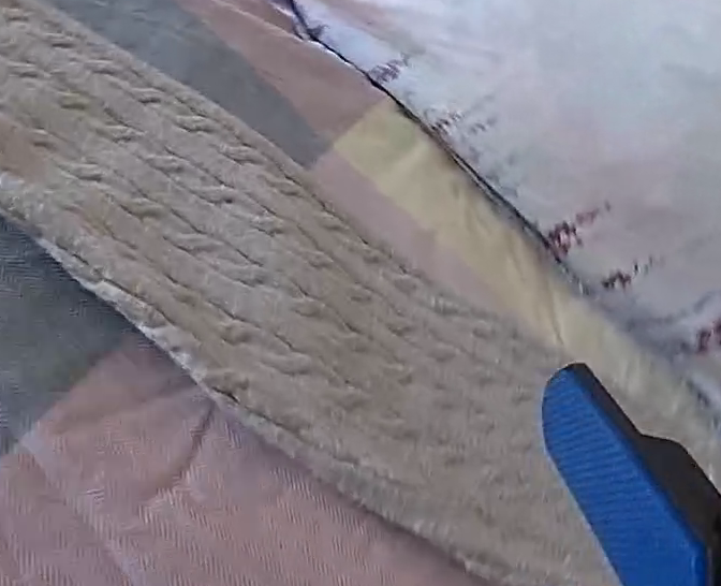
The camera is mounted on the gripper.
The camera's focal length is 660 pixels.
Prompt: farther from camera: the spot at [623, 430] than the spot at [342, 444]? Return JSON.
Response: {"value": false}

Prompt: How far from the camera would you say the spot at [63, 218] is in centimetres? Return JSON.
Response: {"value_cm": 15}

Prompt: Distance, the spot at [288, 243] to the spot at [623, 430] in centimetres? Return JSON.
Response: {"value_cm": 14}

Prompt: What's the z-distance of the spot at [516, 422] from the camera in centimetres? Return JSON.
Response: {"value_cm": 24}

